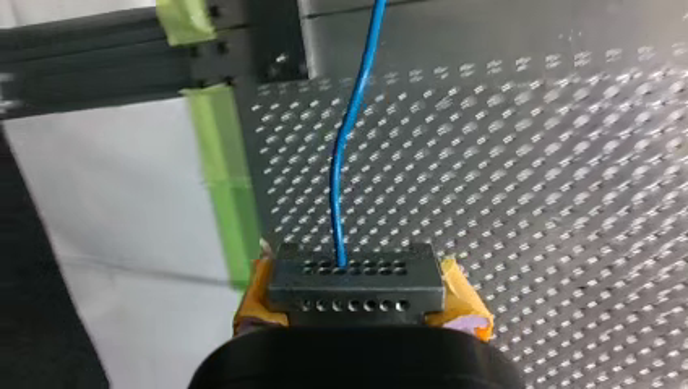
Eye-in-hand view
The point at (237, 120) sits 18.1 inches from the camera.
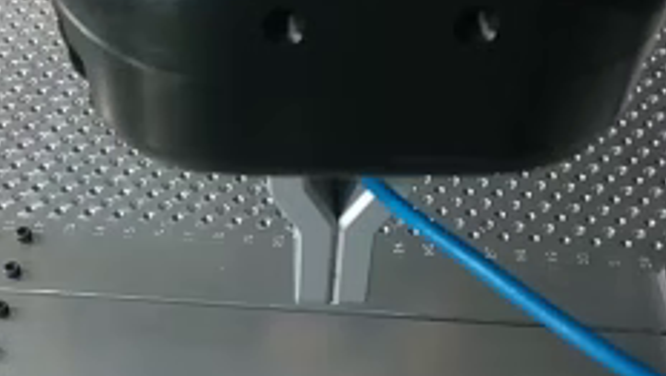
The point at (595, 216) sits 24.1 inches from the camera.
